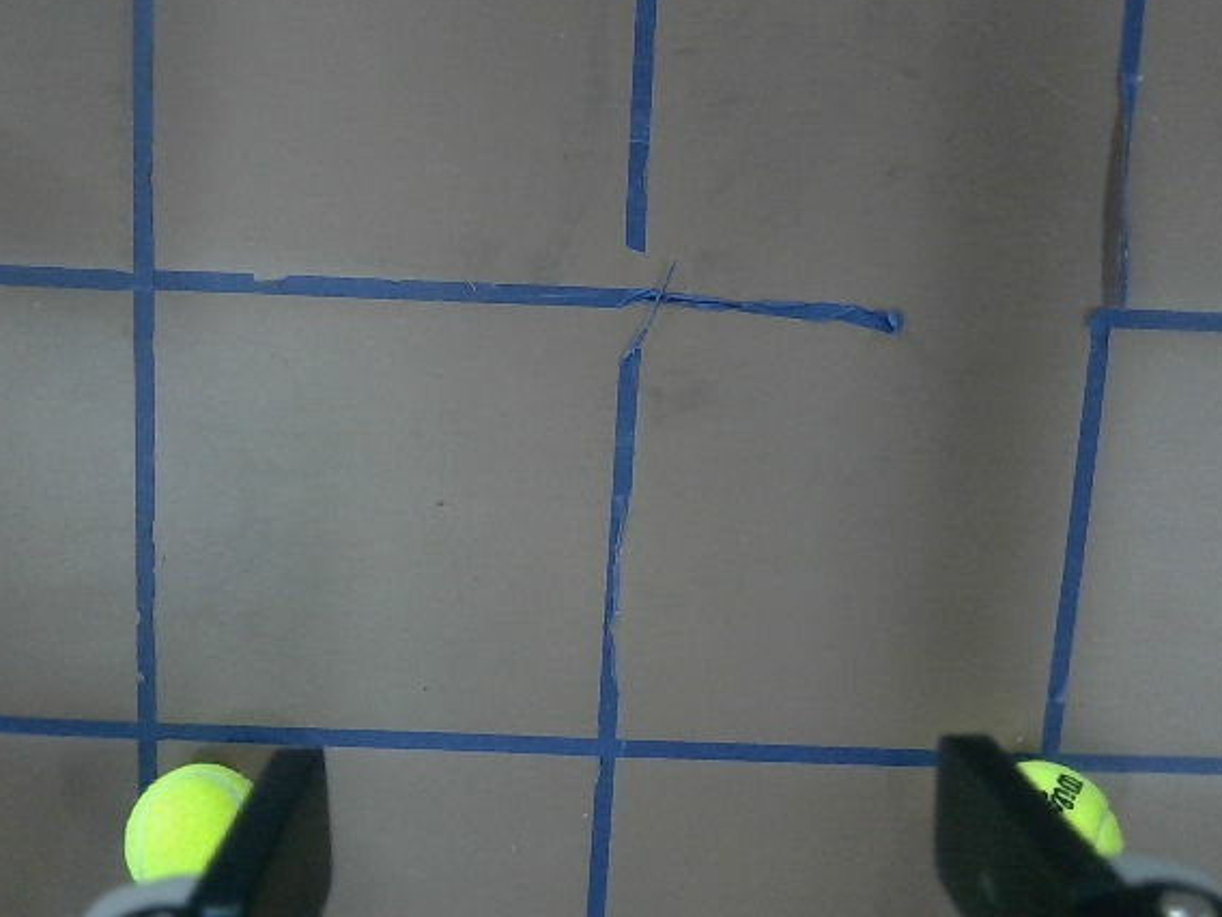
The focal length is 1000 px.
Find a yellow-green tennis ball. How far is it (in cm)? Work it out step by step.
Location: (1070, 793)
Edge pixels: (1037, 760), (1124, 847)
Apparent span = √((1124 − 1037)² + (847 − 760)²) = 123 px
Real span ≈ 6.0 cm
Distance from the camera = focal length × real span ÷ apparent span = 1000 × 6.0 ÷ 123 = 48.8 cm
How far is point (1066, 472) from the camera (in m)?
0.516
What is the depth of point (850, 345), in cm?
50.6
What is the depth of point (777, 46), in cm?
48.6
